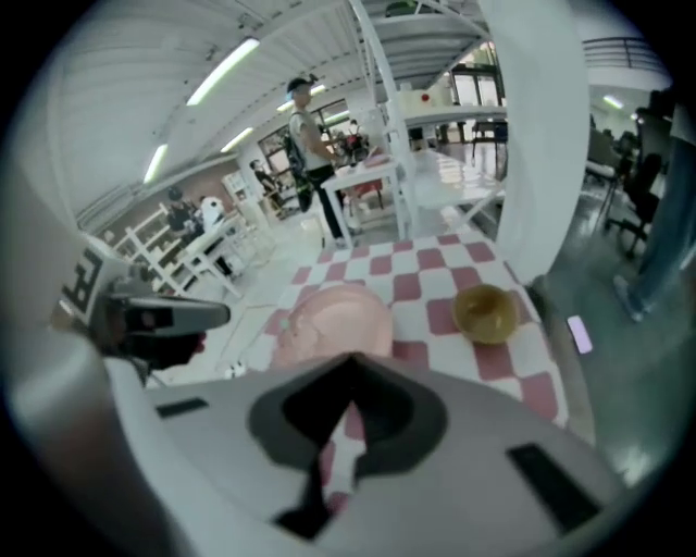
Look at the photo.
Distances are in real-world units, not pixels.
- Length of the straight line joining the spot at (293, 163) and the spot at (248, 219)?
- ~4338 millimetres.
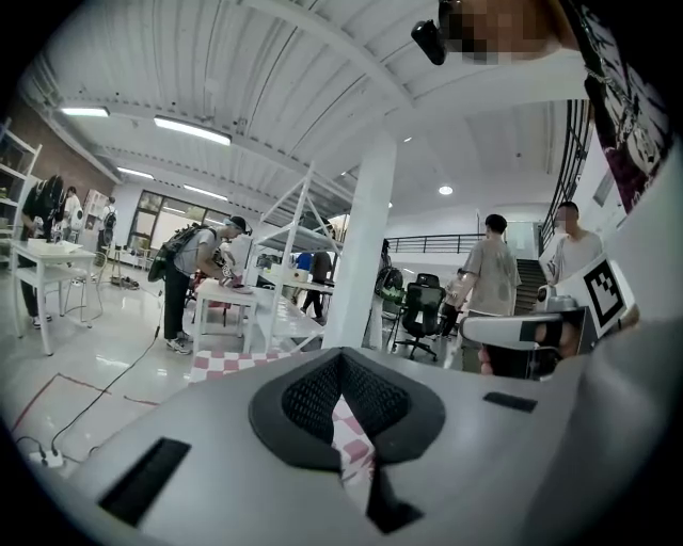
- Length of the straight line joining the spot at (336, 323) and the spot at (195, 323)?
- ~1263 millimetres.
